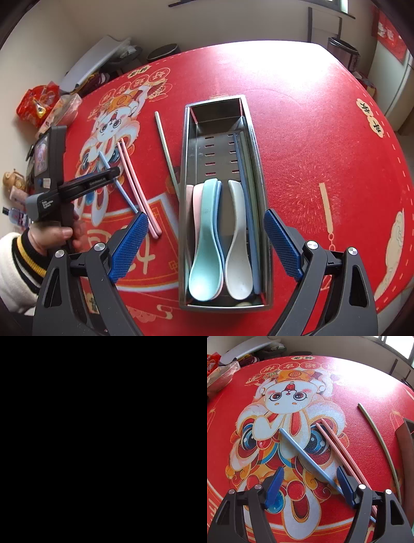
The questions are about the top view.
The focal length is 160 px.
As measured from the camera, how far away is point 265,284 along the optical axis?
0.12 metres

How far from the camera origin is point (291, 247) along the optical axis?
71mm

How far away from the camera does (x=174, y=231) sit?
0.20 meters

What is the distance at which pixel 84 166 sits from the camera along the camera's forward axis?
1.034ft

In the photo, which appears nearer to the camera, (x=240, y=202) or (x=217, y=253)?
(x=217, y=253)

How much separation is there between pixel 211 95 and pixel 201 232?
0.26 metres

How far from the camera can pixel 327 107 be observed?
223 millimetres

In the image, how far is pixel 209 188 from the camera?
189mm

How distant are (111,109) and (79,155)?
0.16 meters

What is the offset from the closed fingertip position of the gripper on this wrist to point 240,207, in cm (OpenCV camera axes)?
(4.0, 0.5, 4.8)

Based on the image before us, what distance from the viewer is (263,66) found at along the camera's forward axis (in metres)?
0.31

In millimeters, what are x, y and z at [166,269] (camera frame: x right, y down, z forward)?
(-50, 131, 181)

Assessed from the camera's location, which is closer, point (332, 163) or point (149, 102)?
point (332, 163)

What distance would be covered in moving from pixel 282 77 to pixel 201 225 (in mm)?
342

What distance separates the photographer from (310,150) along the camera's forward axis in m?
0.20

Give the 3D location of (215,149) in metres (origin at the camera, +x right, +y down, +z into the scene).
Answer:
(0.018, -0.033, 0.240)

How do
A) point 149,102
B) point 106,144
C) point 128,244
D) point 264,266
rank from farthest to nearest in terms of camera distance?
1. point 149,102
2. point 106,144
3. point 264,266
4. point 128,244

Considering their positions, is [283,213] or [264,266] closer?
[264,266]

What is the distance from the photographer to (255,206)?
186 mm

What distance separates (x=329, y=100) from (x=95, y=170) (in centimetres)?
52.6

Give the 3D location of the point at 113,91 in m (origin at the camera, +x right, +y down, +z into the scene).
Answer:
(-0.324, -0.291, 0.454)

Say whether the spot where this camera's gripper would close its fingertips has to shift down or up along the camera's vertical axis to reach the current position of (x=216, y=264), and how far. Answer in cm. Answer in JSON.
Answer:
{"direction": "down", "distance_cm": 6.1}

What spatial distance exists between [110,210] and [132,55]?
1040 mm

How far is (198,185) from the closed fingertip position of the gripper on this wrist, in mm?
84

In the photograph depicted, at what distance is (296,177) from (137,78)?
53.9 centimetres

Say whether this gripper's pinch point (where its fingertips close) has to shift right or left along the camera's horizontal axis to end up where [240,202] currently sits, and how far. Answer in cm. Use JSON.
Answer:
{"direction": "right", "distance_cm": 4.1}

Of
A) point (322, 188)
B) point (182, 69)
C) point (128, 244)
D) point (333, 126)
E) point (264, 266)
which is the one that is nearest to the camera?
point (128, 244)
